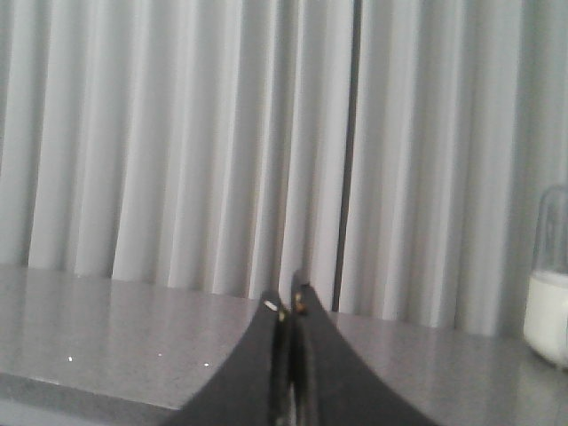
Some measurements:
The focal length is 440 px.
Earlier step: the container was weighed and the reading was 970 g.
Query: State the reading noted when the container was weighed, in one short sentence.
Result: The reading was 970 g.
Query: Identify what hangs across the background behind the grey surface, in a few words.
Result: Pale, vertically folded curtains
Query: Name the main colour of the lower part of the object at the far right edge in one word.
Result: White
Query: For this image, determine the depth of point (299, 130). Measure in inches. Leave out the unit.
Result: 46.1
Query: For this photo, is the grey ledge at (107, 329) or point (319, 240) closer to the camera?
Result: grey ledge at (107, 329)
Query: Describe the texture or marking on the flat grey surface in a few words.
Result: Fine speckles
